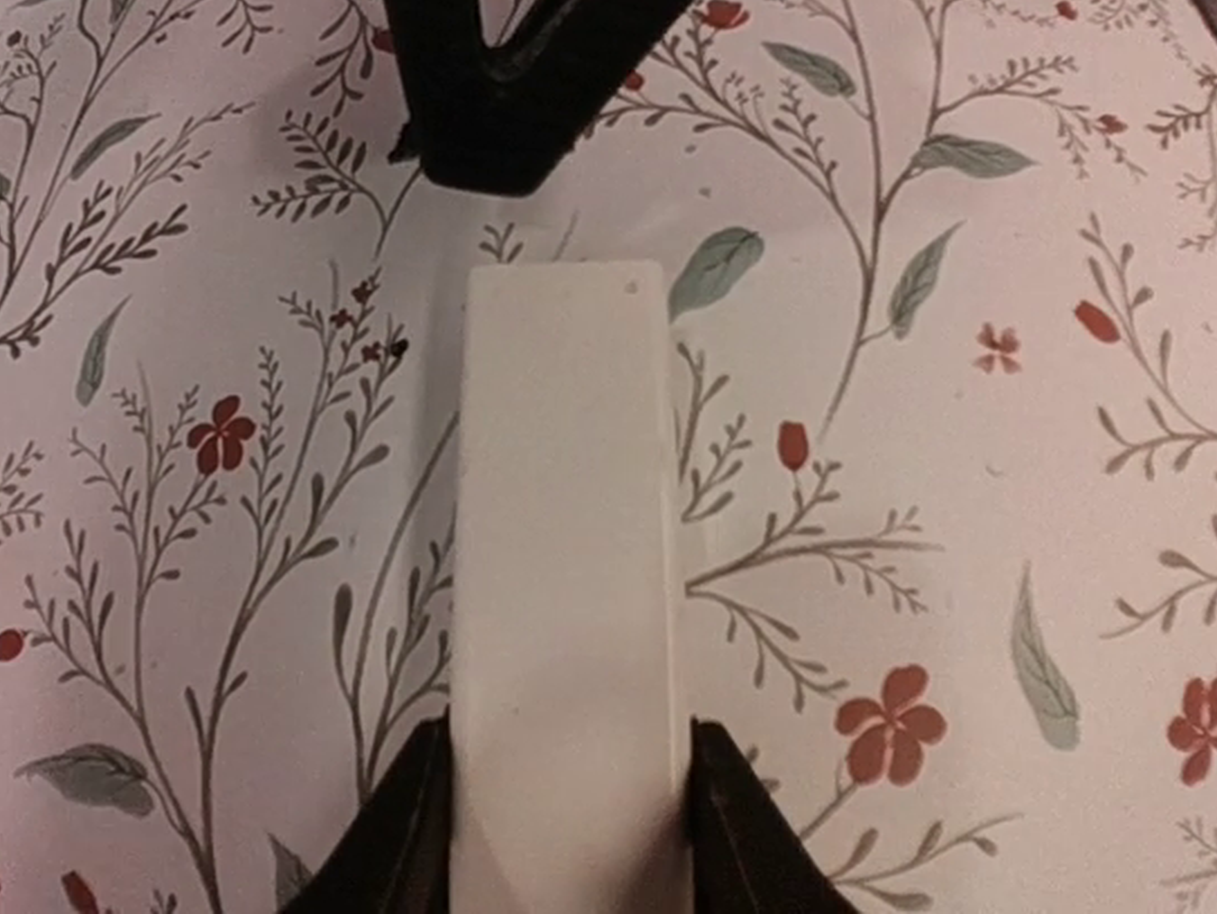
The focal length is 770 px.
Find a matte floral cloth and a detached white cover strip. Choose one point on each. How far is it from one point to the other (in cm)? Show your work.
Matte floral cloth: at (939, 167), depth ~ 14.3 cm
Detached white cover strip: at (569, 724), depth ~ 8.2 cm
Gap in the image plane ~ 11.3 cm
Depth gap = 14.3 - 8.2 = 6.1 cm
Straight-line distance = sqrt(gap in the image plane**2 + depth gap**2) = sqrt(11.3**2 + 6.1**2) = 12.8 cm
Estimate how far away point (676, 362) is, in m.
0.129
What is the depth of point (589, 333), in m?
0.104
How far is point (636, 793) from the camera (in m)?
0.078
